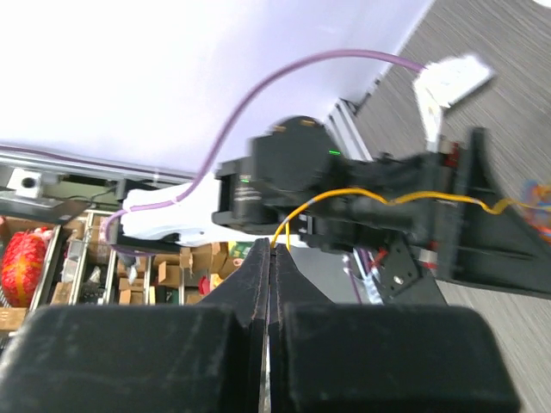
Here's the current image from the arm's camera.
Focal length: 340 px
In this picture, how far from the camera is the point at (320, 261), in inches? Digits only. 27.7
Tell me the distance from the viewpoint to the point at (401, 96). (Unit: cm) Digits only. 54.7
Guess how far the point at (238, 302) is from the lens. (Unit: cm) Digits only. 8.0
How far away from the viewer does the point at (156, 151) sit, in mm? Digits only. 743
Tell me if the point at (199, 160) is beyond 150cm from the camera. no
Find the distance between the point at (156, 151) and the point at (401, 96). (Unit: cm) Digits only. 51.3
